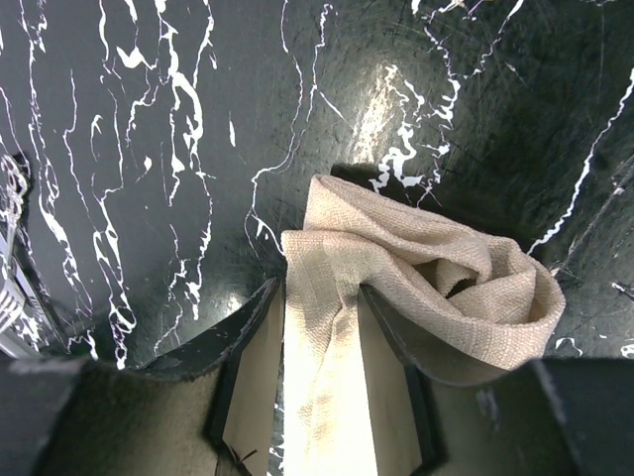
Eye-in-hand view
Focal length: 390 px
<question>Along the viewing direction, how far away is the fork seen at x=12, y=297 in cm?</question>
<answer>Around 34.4 cm</answer>
<question>To center the gripper on the fork seen at x=12, y=297, go left or right?</question>
<answer>Left</answer>
